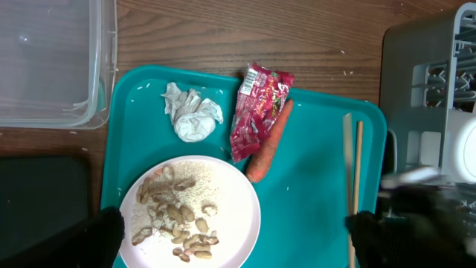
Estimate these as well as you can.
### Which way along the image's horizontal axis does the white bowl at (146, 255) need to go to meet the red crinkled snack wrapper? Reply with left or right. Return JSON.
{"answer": "right"}

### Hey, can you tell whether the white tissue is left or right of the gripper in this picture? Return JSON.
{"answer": "left"}

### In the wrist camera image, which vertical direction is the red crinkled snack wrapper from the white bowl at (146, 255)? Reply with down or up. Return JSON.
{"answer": "up"}

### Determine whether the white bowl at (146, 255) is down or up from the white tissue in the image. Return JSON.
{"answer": "down"}

